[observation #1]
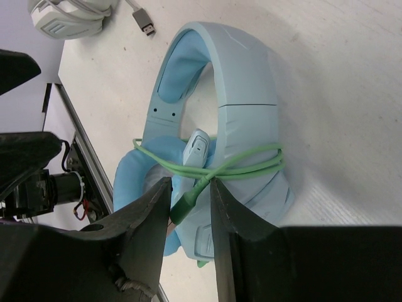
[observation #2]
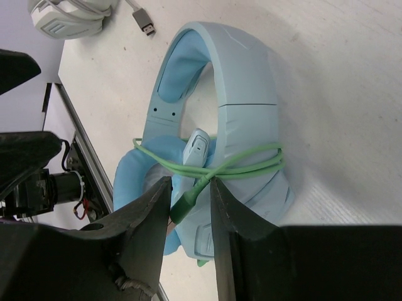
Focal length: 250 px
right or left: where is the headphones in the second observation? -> Left.
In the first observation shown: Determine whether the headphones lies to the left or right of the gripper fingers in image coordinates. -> Left.
